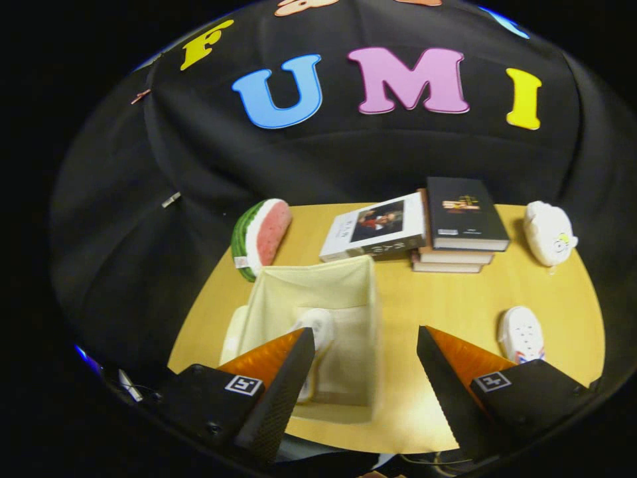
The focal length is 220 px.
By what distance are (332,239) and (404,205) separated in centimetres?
21.6

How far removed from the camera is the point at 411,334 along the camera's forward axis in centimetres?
35.9

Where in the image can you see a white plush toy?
(548, 232)

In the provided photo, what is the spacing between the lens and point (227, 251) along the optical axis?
0.780 meters

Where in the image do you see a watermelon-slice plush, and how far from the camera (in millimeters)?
(260, 238), 606 millimeters

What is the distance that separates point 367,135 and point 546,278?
0.726 m

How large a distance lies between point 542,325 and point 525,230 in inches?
11.28

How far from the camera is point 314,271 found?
0.351 m

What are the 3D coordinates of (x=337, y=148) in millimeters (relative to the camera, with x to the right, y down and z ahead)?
(51, -365, 705)

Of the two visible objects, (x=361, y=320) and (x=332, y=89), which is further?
(x=332, y=89)

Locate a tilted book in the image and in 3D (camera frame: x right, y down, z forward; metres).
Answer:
(377, 229), at (0.137, -0.026, 0.491)

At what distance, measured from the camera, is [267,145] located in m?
0.751

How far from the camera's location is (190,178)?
2.882 feet

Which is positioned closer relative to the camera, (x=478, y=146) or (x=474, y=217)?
(x=474, y=217)

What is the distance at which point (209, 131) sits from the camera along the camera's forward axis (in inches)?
28.09

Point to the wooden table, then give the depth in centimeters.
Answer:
[454, 305], 36.7 centimeters

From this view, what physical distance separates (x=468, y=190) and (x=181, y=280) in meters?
1.227

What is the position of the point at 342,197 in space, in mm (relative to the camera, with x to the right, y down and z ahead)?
(91, -189, 847)

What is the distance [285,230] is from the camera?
0.721 m

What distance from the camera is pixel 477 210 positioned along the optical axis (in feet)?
1.297

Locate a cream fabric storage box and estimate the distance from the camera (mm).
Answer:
[341,292], 381 mm

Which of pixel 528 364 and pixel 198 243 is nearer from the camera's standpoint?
pixel 528 364
